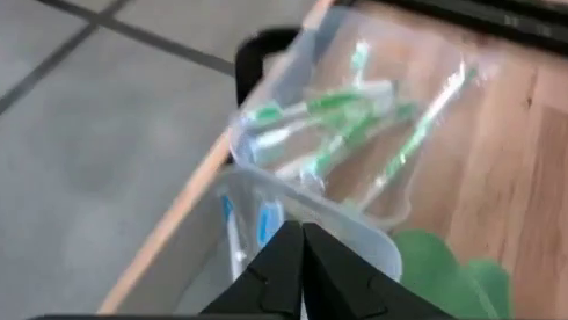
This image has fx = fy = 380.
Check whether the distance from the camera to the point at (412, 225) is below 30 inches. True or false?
true
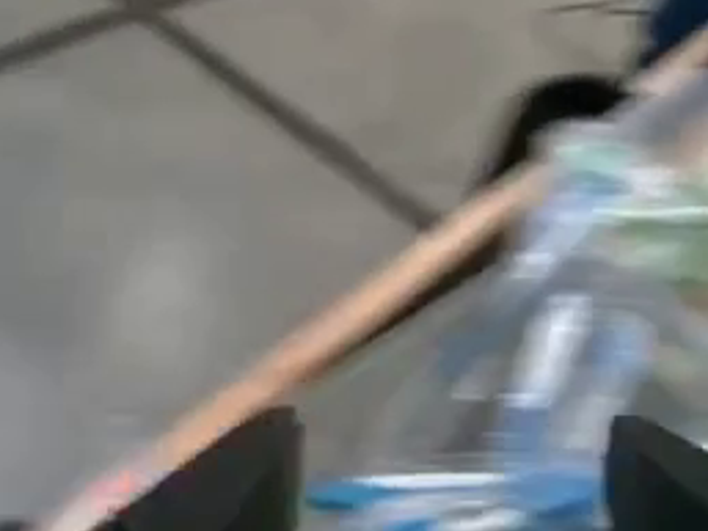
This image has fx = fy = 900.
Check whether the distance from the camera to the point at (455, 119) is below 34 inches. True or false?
false
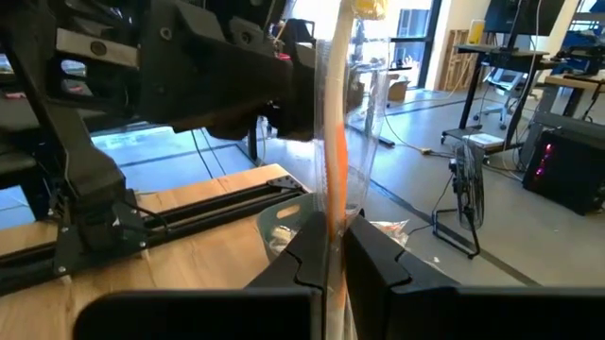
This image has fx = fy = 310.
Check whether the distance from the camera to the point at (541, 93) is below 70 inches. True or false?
false
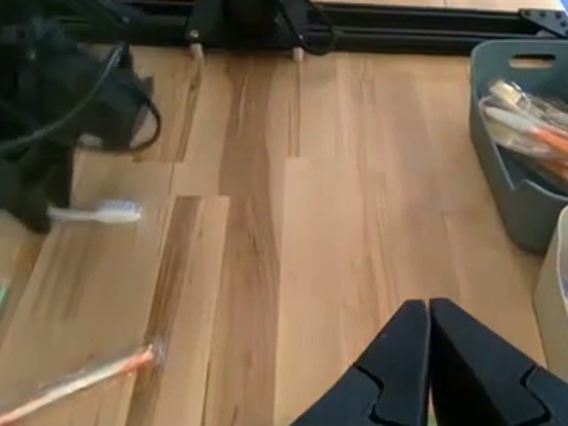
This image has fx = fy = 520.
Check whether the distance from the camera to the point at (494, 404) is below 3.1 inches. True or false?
true
